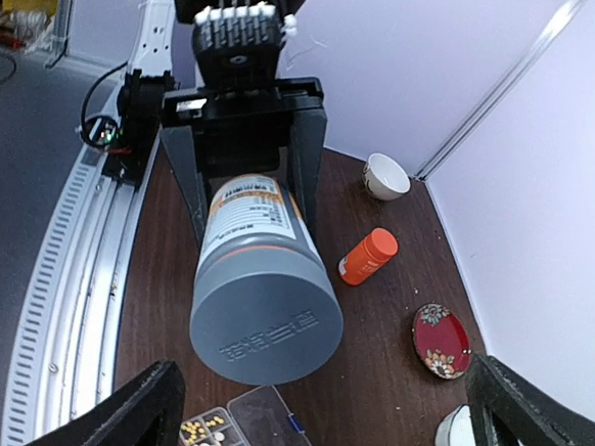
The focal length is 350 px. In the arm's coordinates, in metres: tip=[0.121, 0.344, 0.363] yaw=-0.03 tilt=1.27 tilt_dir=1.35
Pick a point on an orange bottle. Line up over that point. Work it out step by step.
Orange bottle: pixel (379, 246)
Spot straight below the gripper: (172, 439)
Error right in the picture ~ 0.237 m
Error up in the picture ~ 0.301 m
Picture right, in the arm's axes = (cos(yaw), sin(yaw)) = (cos(-0.03), sin(-0.03)) = (1.000, -0.030)
Picture up, in the arm's axes = (-sin(yaw), cos(yaw)) = (0.030, 1.000)
Move = error right * picture right + error up * picture up = 0.237 * (1.000, -0.030) + 0.301 * (0.030, 1.000) = (0.246, 0.294) m
New position = tip + move = (0.121, 0.344) + (0.246, 0.294) = (0.367, 0.638) m
Distance to move = sqrt(0.246**2 + 0.294**2) = 0.383 m
Lined up already (within 0.02 m)? 0.383 >= 0.02, so no
